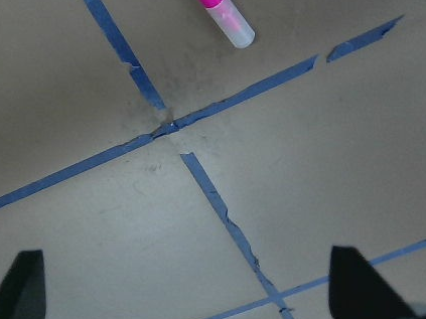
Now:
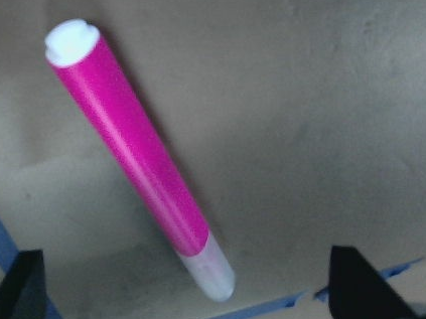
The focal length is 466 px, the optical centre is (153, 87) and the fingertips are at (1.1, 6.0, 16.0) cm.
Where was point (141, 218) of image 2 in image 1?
out of view
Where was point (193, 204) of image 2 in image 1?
out of view
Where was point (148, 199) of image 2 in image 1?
out of view
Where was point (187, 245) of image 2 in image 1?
out of view
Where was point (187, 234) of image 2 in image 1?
out of view
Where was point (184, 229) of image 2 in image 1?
out of view
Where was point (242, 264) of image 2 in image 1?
[259, 28]
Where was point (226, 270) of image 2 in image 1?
[244, 24]
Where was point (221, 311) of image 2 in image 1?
[258, 78]
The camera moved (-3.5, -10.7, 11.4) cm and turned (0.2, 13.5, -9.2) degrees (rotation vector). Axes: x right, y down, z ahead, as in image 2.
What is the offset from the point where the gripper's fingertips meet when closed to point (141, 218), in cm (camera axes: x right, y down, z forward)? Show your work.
Same point in image 1: out of view, so can't triangulate
Depth by eye ~ 17.4 cm
Right of the camera = (x - centre x) * depth / focal length = (141 - 153) * 17.4 / 466 = -0.4 cm
Down from the camera = (y - centre y) * depth / focal length = (218 - 87) * 17.4 / 466 = 4.9 cm
Offset = (right, down, depth) - fingertips = (-0.4, 4.9, 17.4) - (1.1, 6.0, 16.0) = (-1.5, -1.1, 1.4) cm
If I closed now, would that point be between the fingertips? no
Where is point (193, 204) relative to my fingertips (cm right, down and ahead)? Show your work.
Same point in image 1: out of view, so can't triangulate
Depth by eye ~ 16.4 cm
Right of the camera = (x - centre x) * depth / focal length = (193 - 153) * 16.4 / 466 = 1.4 cm
Down from the camera = (y - centre y) * depth / focal length = (204 - 87) * 16.4 / 466 = 4.1 cm
Offset = (right, down, depth) - fingertips = (1.4, 4.1, 16.4) - (1.1, 6.0, 16.0) = (0.3, -1.9, 0.4) cm
If I closed now, would that point be between the fingertips? no
